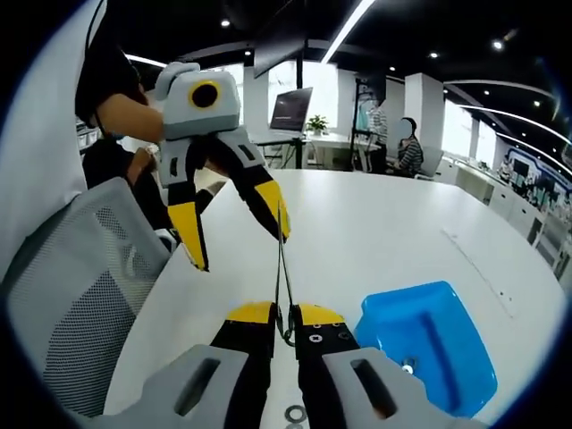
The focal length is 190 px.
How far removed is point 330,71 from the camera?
10.797 feet

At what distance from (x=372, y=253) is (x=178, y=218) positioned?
0.283m

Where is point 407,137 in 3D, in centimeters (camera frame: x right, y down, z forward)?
(130.9, -87.7, 160.2)

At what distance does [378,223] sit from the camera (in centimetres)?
37.2

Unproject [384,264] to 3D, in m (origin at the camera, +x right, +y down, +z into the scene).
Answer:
(0.152, 0.073, 0.261)

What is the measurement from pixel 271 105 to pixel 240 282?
4441mm

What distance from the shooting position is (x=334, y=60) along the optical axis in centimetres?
305.9

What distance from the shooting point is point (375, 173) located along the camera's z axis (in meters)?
2.177

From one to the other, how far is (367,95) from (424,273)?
6.196ft

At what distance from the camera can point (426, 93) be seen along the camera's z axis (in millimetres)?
2457

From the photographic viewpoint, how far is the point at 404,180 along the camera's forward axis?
2.301 ft

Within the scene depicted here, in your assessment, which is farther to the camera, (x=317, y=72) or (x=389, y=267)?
(x=317, y=72)

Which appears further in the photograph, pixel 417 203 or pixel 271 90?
pixel 271 90

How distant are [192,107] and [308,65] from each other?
464.3 cm

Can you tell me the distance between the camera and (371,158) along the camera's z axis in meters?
2.196

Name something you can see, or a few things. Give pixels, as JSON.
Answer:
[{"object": "tweezers", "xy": [281, 264]}, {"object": "container", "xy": [429, 349]}, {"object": "grey mesh chair", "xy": [79, 286]}]

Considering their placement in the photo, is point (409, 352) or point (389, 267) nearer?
point (409, 352)

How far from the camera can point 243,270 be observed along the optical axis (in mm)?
253
